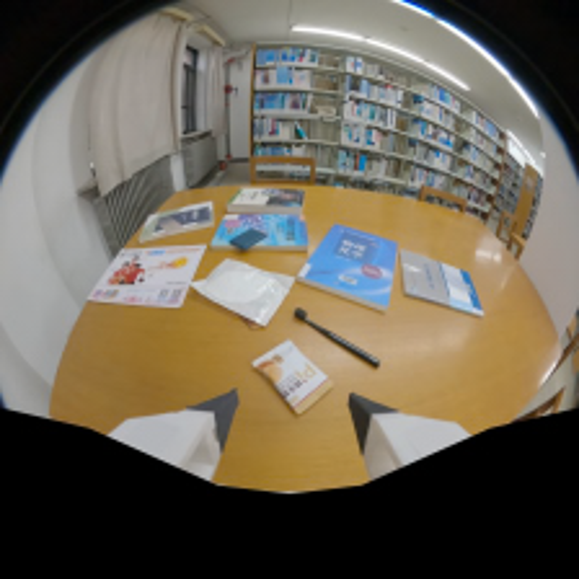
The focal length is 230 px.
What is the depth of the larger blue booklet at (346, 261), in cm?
56.2
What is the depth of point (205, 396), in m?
0.302
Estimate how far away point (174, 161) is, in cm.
231.8
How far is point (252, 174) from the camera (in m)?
1.155
